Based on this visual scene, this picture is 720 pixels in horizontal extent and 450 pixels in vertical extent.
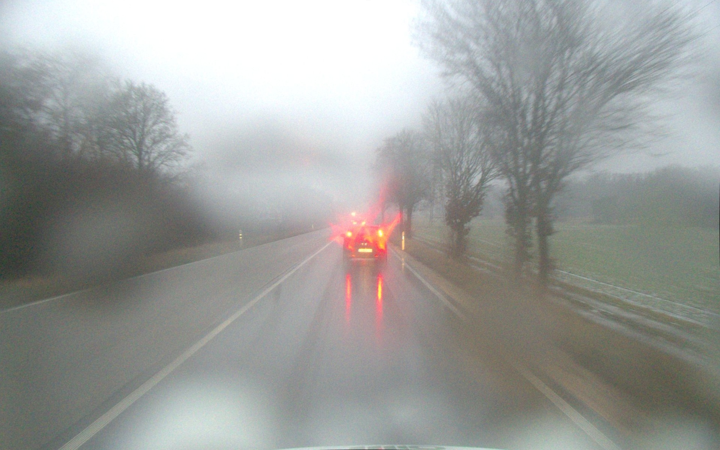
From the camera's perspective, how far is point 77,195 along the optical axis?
24803 millimetres

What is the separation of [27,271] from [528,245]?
1713cm

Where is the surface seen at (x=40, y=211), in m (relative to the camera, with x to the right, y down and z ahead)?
(-10.75, -0.30, 20.01)

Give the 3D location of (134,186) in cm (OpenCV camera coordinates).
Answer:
(-1143, -166, 2989)

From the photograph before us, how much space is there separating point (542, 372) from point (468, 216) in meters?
28.1

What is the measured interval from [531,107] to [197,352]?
545 inches

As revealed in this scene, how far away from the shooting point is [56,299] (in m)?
11.7

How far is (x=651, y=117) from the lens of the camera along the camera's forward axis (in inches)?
812

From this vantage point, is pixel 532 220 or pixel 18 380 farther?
pixel 532 220

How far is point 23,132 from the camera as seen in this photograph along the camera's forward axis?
21.0 metres

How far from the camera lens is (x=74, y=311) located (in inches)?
385

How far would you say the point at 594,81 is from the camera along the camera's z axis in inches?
677

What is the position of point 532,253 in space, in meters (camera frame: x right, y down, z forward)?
(6.27, 1.14, 22.79)

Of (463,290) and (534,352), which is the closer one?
(534,352)

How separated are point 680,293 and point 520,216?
12.8m

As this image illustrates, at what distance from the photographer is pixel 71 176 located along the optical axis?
77.0 ft

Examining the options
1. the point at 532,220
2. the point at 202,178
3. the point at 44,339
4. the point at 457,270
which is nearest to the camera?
the point at 44,339

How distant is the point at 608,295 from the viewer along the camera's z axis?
28.0m

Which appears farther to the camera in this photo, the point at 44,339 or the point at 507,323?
the point at 507,323

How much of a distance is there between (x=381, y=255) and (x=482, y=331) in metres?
12.8

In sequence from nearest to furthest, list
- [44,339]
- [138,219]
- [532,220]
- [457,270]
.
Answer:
[44,339] < [457,270] < [532,220] < [138,219]

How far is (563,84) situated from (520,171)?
4088mm

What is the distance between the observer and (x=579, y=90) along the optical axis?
18482 millimetres
